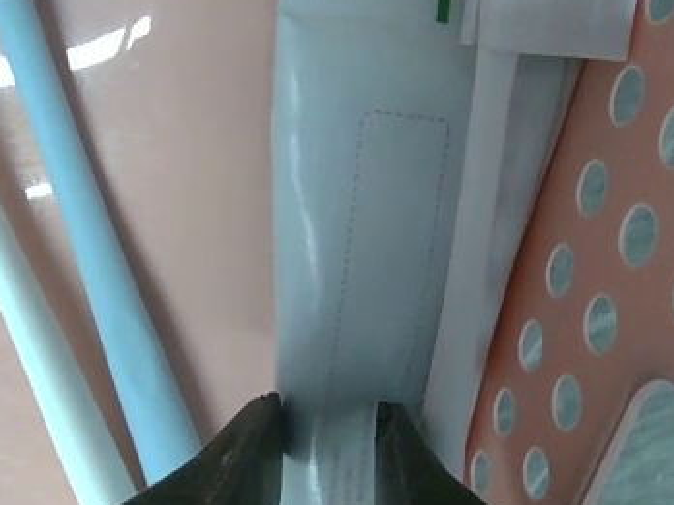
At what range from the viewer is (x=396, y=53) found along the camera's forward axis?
0.129 metres

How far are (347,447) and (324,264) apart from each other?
34 millimetres

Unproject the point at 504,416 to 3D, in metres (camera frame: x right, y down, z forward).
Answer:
(0.030, 0.029, 0.146)

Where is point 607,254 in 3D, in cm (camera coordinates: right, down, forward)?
(3.9, 0.0, 12.2)

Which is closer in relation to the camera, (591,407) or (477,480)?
(591,407)

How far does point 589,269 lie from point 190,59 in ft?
0.229

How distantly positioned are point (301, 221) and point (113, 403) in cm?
5.5

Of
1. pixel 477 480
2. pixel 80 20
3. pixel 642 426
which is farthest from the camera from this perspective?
pixel 642 426

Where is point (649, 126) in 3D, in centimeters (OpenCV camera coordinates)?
(4.3, -1.7, 11.5)

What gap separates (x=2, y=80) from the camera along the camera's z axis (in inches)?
5.22

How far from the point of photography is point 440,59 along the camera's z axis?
0.130 meters

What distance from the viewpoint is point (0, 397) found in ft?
0.523

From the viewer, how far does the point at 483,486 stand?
0.495 ft

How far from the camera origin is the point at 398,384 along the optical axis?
0.145 meters

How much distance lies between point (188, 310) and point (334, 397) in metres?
0.032

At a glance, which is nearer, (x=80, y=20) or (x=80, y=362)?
(x=80, y=20)

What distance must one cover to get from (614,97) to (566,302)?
3.2 cm

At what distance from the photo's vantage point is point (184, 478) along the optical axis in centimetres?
10.1

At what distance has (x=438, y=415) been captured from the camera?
0.477 feet

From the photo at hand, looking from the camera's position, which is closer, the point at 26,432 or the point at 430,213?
the point at 430,213

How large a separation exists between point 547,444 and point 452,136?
2.02 inches

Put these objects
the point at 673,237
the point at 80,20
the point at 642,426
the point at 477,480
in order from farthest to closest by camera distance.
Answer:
the point at 642,426, the point at 477,480, the point at 80,20, the point at 673,237

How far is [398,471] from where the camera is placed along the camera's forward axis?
104 millimetres
